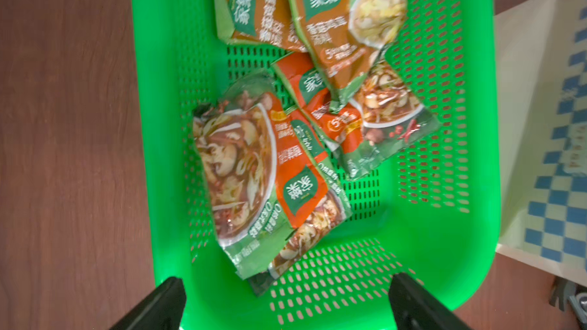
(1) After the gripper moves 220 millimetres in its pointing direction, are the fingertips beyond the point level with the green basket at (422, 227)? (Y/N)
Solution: Y
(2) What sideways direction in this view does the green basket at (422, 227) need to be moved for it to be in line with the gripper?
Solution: left
